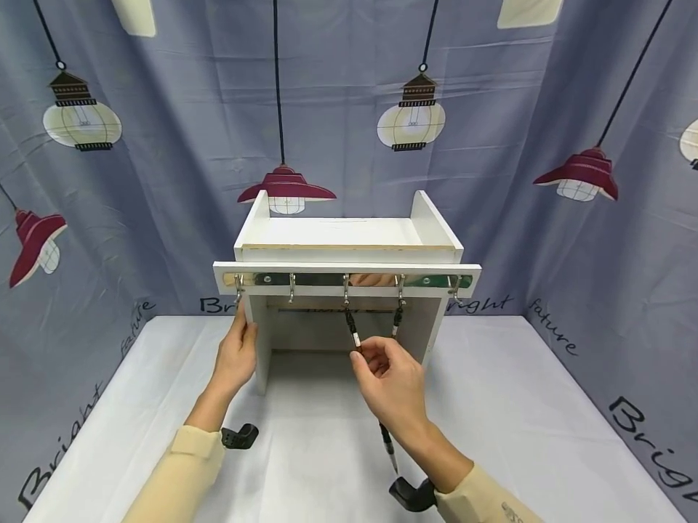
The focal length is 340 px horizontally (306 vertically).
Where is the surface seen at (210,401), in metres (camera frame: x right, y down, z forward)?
(-0.198, 0.222, 0.477)

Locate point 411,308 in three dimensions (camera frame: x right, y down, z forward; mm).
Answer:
(131, 112, 751)

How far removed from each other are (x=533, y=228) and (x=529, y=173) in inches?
6.31

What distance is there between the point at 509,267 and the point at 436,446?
599mm

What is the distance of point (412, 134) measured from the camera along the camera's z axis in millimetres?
641

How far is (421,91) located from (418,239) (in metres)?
0.285

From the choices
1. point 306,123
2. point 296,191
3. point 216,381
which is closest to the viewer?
point 216,381

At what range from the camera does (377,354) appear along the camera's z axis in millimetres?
495

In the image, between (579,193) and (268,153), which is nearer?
(268,153)

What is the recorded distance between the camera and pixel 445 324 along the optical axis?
0.926 m

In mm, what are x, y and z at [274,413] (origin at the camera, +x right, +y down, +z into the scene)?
(-146, 331, 666)

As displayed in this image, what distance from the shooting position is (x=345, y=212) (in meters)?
0.738

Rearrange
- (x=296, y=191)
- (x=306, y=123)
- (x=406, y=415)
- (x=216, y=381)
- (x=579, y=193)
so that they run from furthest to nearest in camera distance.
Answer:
(x=579, y=193) → (x=296, y=191) → (x=306, y=123) → (x=216, y=381) → (x=406, y=415)

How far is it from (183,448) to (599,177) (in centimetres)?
87.5

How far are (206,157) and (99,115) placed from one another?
0.618ft

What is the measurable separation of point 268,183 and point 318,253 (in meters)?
0.290

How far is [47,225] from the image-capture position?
1.690 feet

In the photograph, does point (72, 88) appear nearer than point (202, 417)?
No

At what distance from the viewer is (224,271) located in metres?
0.486

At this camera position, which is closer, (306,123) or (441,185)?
(306,123)

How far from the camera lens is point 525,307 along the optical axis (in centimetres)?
96.8

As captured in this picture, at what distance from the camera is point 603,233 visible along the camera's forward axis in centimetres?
72.3

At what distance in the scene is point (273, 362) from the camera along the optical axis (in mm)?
775
